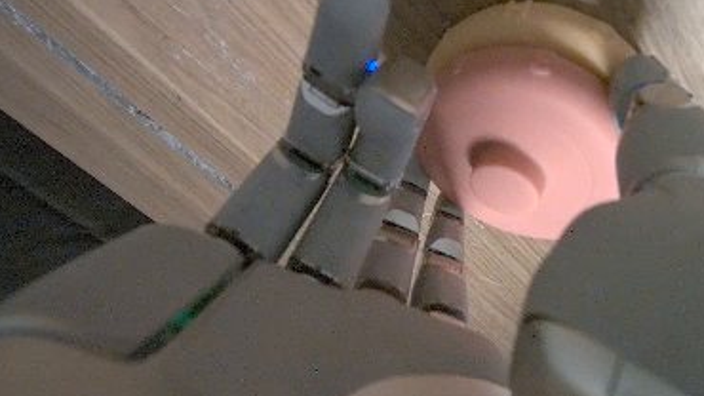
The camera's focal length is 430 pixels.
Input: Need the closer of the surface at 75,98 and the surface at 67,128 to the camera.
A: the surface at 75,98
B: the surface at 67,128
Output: A
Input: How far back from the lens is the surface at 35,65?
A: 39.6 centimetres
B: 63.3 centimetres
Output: A
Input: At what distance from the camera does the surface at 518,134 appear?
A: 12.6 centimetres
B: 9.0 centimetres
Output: A
